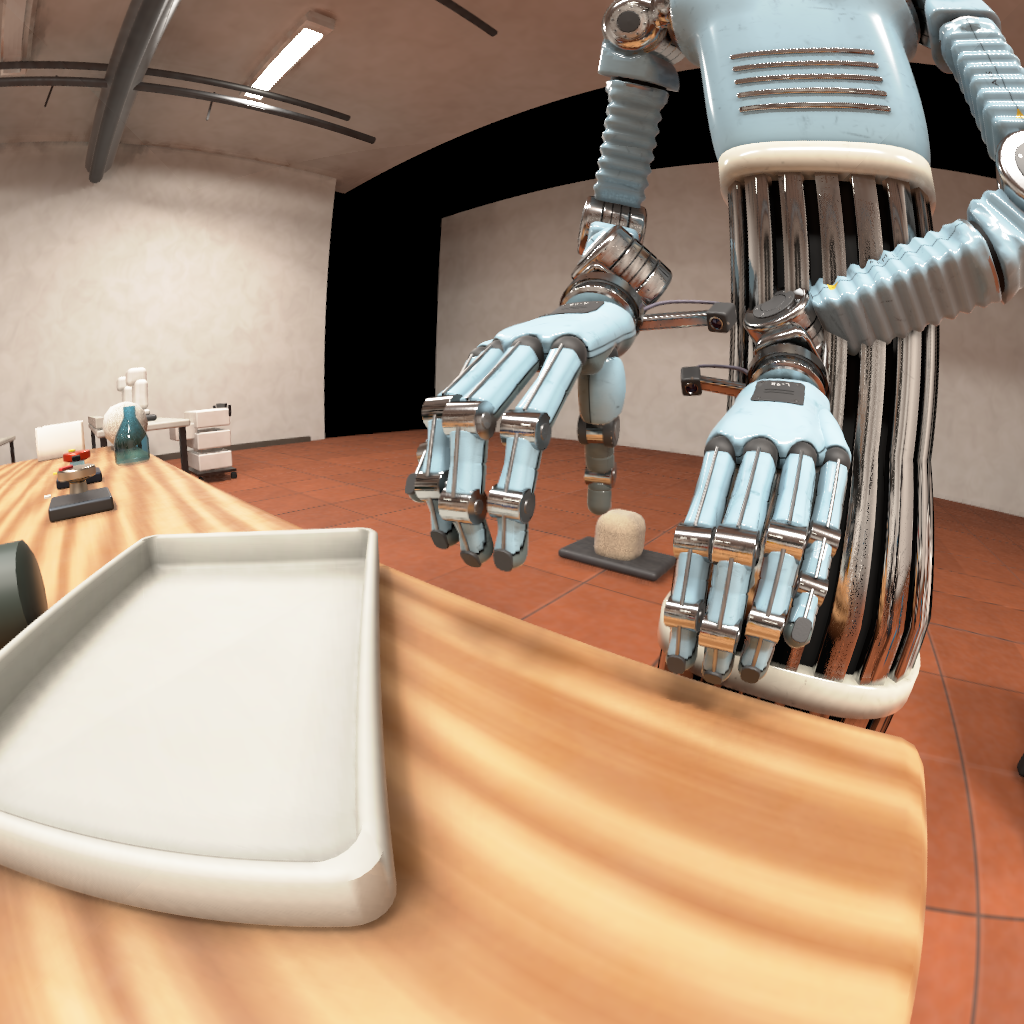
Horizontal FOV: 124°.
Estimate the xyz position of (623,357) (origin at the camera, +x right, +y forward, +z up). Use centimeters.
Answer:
(212.1, 852.2, 293.9)

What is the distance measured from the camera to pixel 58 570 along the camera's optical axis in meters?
0.31

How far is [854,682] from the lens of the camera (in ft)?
1.01

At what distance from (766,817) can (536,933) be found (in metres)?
0.10

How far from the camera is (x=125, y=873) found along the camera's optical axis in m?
0.07

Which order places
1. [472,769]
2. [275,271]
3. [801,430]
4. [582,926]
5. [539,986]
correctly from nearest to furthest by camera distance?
[539,986], [582,926], [472,769], [801,430], [275,271]

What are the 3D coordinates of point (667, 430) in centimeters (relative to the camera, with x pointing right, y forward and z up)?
(284.8, 827.6, 149.2)

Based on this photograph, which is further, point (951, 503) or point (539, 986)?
point (951, 503)

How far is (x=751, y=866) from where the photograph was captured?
0.12 metres

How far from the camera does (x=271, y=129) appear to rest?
17.020 ft

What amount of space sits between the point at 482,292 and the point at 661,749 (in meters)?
11.39

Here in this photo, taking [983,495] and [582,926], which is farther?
[983,495]

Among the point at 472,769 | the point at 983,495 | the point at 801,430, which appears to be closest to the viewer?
the point at 472,769

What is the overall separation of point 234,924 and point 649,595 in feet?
7.46

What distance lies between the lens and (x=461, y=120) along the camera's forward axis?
5705 mm

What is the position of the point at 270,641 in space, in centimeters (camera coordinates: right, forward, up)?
(-14.5, 25.2, -7.8)

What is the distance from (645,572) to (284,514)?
8.845 ft

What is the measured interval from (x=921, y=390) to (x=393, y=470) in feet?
17.84

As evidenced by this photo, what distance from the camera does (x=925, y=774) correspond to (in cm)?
86.0

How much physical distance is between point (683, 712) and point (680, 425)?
858.8 centimetres

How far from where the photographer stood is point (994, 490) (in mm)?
4699

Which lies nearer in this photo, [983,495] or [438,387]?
[983,495]

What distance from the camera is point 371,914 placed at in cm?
9.7
